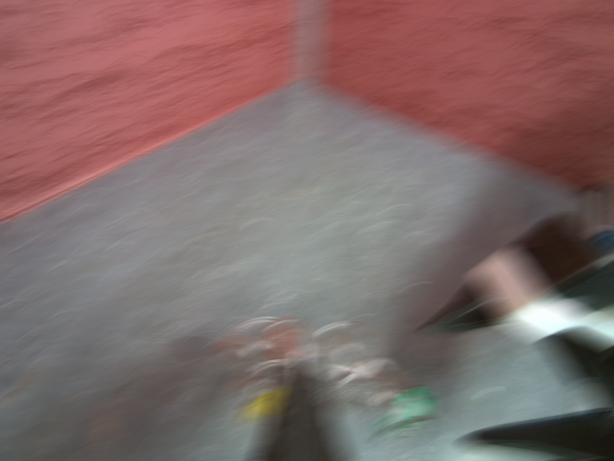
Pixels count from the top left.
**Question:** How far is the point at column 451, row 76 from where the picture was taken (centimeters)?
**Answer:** ~58.1 centimetres

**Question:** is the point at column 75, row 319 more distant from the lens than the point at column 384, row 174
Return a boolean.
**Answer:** false

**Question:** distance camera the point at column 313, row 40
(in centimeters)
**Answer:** ~71.9 centimetres

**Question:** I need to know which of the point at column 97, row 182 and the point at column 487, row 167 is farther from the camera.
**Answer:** the point at column 487, row 167

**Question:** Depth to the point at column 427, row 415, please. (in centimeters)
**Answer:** ~26.4 centimetres

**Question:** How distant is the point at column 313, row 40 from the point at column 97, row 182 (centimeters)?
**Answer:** ~62.9 centimetres

